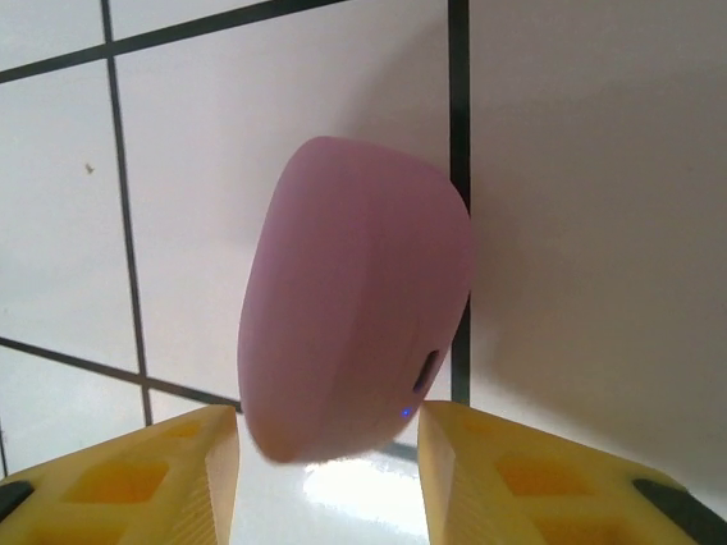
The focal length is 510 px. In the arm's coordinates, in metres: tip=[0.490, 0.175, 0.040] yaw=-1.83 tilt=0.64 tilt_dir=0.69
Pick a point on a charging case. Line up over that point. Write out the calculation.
Charging case: pixel (356, 298)
Going straight down, the gripper lands at: (328, 429)
Offset right in the image ≈ 0.015 m
Offset up in the image ≈ 0.029 m
Image right, in the arm's axes = (cos(yaw), sin(yaw)) = (cos(-1.83), sin(-1.83)) = (-0.256, -0.967)
Image up, in the arm's axes = (-sin(yaw), cos(yaw)) = (0.967, -0.256)
Move = offset right × image right + offset up × image up = 0.015 × (-0.256, -0.967) + 0.029 × (0.967, -0.256) = (0.024, -0.022) m
Goal = tip + move = (0.490, 0.175) + (0.024, -0.022) = (0.514, 0.153) m
Length of the move = √(0.024² + (-0.022)²) = 0.033 m
Lined up before moving (within 0.02 m)? 0.033 ≥ 0.02, so no
